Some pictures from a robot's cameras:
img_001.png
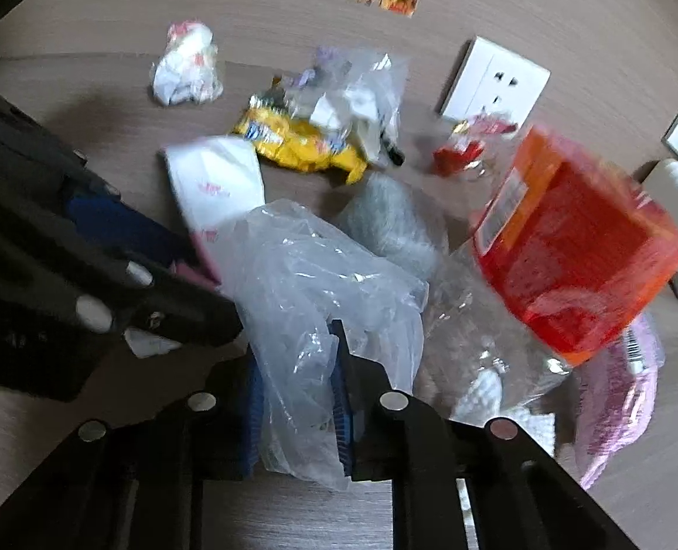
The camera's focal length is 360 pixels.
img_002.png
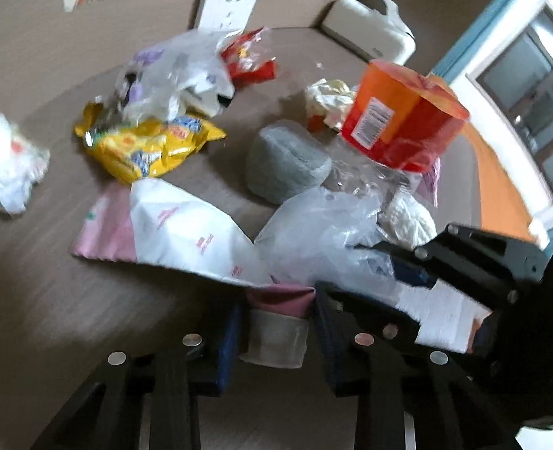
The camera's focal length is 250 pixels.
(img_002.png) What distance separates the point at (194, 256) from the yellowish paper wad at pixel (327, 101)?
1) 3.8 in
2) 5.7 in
2
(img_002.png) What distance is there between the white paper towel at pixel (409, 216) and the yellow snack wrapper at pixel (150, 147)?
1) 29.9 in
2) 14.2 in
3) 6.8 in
3
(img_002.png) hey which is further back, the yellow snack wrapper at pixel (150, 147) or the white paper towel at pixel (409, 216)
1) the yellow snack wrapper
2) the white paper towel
2
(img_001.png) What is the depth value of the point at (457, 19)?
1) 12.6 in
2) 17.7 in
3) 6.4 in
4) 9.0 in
4
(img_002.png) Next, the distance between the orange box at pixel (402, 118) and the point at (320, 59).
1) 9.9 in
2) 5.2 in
1
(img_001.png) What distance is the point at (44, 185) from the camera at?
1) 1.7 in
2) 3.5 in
2
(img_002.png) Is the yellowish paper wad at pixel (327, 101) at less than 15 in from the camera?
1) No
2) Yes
2
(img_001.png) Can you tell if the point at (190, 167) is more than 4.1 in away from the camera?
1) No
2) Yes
2
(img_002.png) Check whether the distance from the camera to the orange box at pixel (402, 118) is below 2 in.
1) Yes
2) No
2
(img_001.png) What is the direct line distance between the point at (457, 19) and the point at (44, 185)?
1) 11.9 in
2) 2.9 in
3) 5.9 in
1
